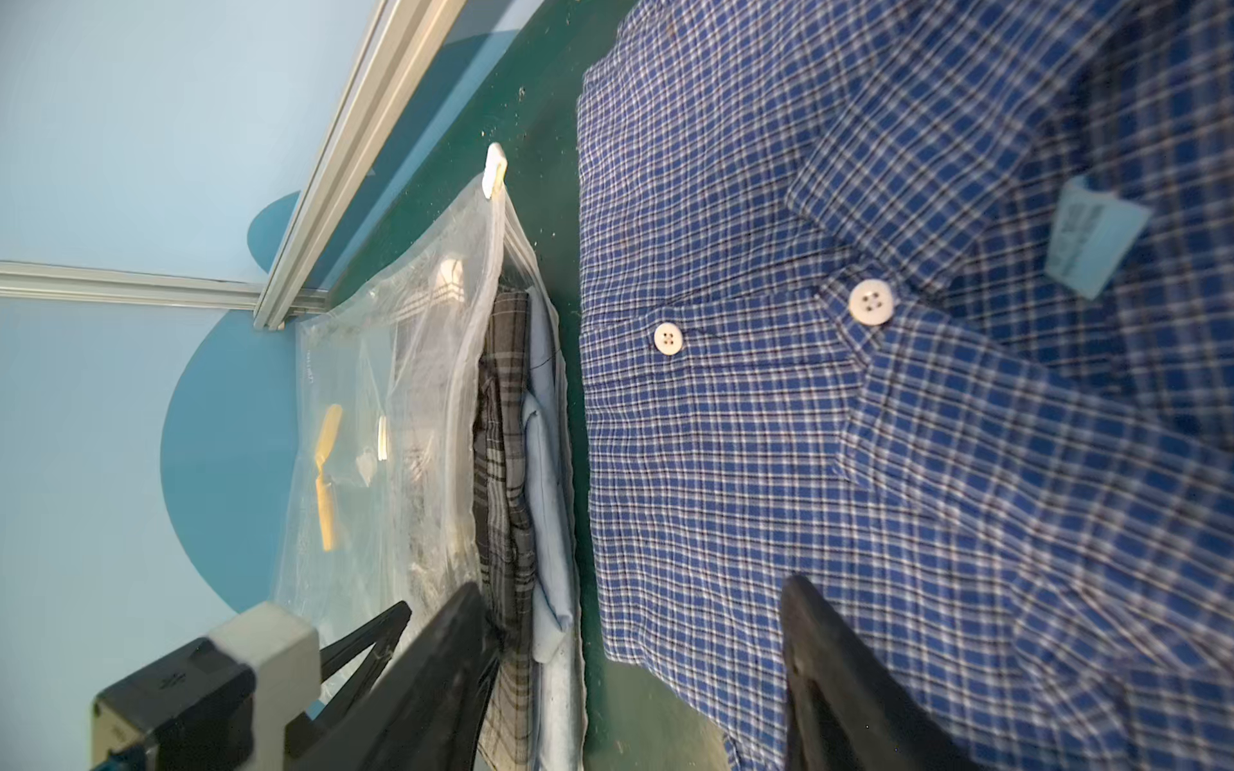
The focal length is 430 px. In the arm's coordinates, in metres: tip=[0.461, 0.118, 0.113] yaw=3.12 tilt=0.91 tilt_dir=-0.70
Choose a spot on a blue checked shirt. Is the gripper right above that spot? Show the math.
Blue checked shirt: at (974, 459)
Spot straight below the gripper: (787, 536)
Offset right in the image ≈ 0.053 m
Offset up in the image ≈ 0.031 m
Image right, in the arm's axes = (cos(yaw), sin(yaw)) = (cos(3.12), sin(3.12)) = (-1.000, 0.022)
Image up, in the arm's axes = (-sin(yaw), cos(yaw)) = (-0.022, -1.000)
Move = offset right × image right + offset up × image up = 0.053 × (-1.000, 0.022) + 0.031 × (-0.022, -1.000) = (-0.054, -0.030) m
New position = tip + move = (0.461, 0.118) + (-0.054, -0.030) = (0.407, 0.088) m
Length of the move = √((-0.054)² + (-0.030)²) = 0.062 m
Lined up (within 0.02 m)? 0.062 ≥ 0.02, so no
